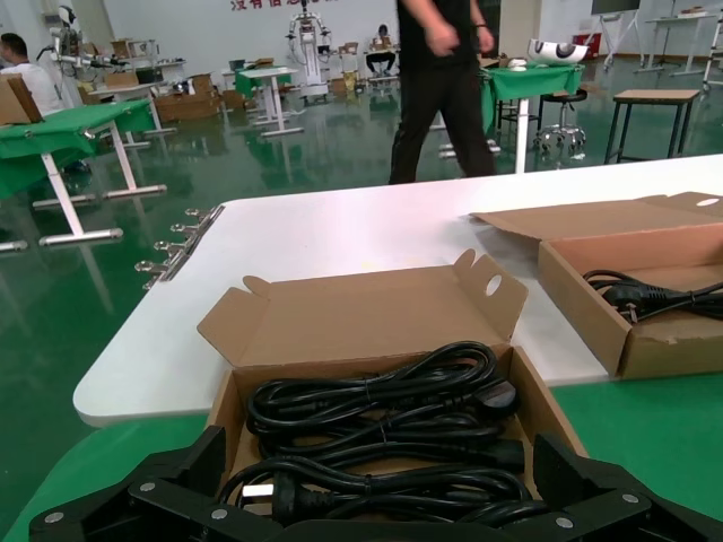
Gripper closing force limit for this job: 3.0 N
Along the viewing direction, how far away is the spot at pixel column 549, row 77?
8.7 feet
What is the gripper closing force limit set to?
3.0 N
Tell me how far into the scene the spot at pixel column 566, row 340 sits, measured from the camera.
1.4 feet
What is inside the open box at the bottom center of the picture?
It is a set of bundled black power cables.
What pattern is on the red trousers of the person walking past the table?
The trousers are plain black, not red.
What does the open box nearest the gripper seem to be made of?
Brown cardboard
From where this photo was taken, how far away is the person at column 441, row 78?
6.4 feet
